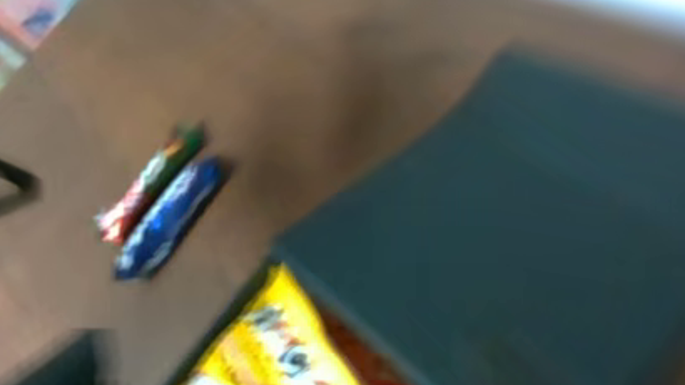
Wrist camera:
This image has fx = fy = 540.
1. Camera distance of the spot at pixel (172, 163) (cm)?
I'd estimate 52.3 cm.
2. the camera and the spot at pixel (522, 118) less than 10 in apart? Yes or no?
No.
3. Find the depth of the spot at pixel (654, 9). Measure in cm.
Approximately 41.0 cm.
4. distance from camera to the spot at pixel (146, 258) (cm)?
Close to 48.6 cm.
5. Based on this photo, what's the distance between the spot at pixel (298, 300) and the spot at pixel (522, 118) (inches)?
About 8.4 in apart.
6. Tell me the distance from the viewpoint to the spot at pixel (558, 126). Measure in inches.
Roughly 15.7 in from the viewpoint.
